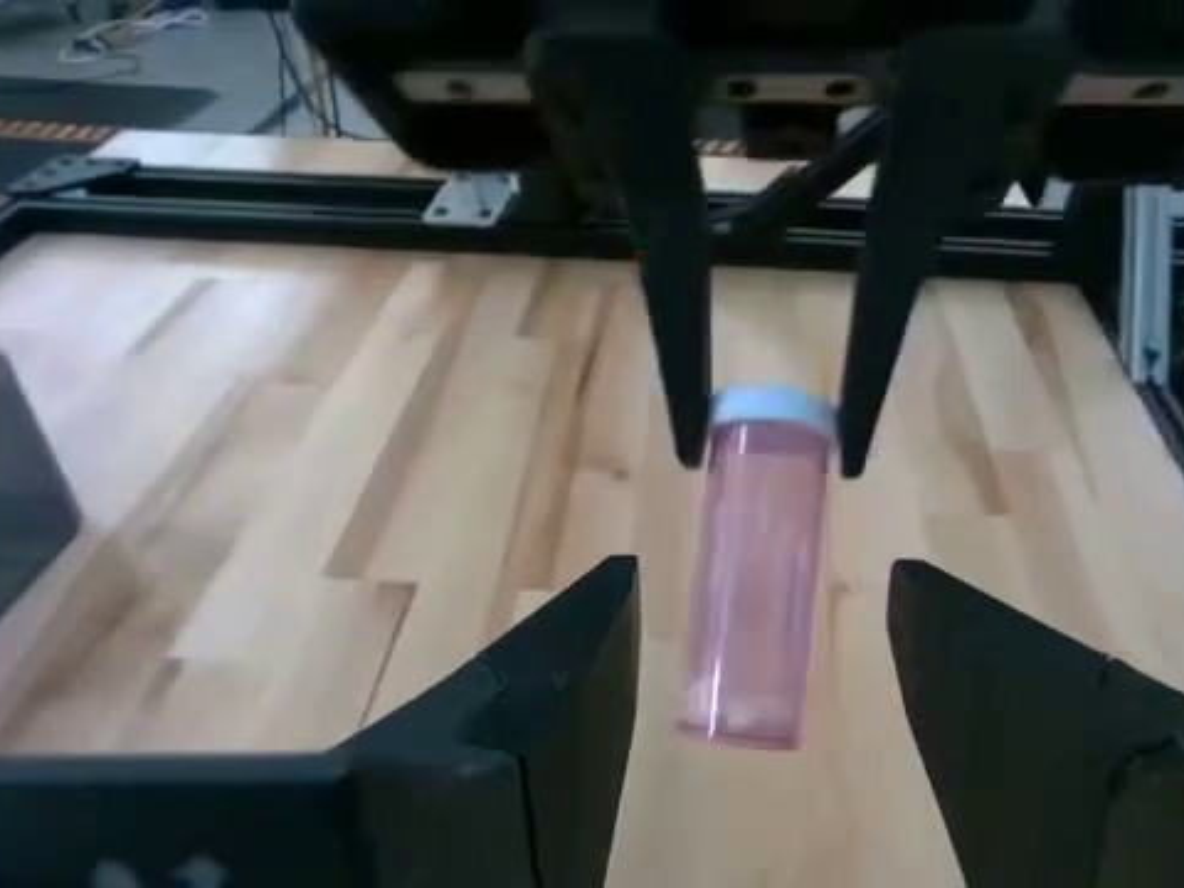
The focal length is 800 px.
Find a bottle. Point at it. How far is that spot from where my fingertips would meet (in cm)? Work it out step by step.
Where the fingertips would meet: pixel (769, 591), depth: about 11.0 cm
Bottle: pixel (760, 568), depth: about 14.0 cm
Forward = object depth - fingertip depth = 14.0 - 11.0 = 3.0 cm
Right of the fingertips: about 0.1 cm
Down from the fingertips: about 0.1 cm
Total distance = sqrt(forward^2 + right^2 + down^2) = sqrt(3.0^2 + 0.1^2 + 0.1^2) = 3.0 cm
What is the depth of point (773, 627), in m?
0.138
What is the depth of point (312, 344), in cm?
46.7
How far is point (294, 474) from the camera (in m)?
0.388
